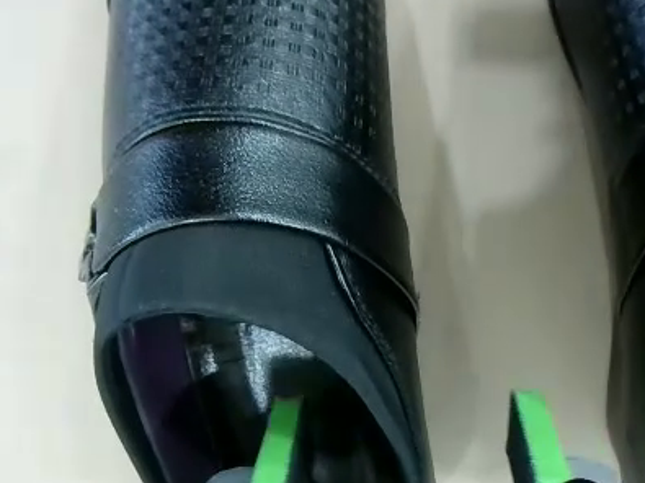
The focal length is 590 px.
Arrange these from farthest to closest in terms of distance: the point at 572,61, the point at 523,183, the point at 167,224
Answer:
the point at 523,183 → the point at 572,61 → the point at 167,224

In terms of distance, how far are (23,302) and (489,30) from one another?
204mm

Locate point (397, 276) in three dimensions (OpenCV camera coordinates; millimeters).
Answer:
(16, 7, 123)

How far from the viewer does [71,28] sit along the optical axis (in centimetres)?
19.7

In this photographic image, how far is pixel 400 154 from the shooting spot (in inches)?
7.44

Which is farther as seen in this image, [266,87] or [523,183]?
[523,183]

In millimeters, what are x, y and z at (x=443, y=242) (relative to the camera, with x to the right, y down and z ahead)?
(40, 0, 193)

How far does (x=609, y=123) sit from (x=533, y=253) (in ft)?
0.205

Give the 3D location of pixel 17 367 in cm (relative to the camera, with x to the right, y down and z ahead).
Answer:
(-13.4, 5.3, 23.1)

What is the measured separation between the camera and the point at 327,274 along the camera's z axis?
0.110 meters

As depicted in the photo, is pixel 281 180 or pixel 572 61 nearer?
pixel 281 180

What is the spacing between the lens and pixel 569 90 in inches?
6.93

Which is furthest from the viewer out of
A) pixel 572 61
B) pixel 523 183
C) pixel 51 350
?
pixel 51 350

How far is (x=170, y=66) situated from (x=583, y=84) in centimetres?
11.1

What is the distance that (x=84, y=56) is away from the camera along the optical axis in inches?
7.81

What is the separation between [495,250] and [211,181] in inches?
4.38

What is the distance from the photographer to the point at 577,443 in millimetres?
200

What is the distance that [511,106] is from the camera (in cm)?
18.0

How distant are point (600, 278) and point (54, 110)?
205 mm

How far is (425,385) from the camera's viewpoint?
0.204 metres

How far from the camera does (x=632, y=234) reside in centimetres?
12.6

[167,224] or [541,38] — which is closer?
[167,224]

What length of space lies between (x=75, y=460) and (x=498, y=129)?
220 mm
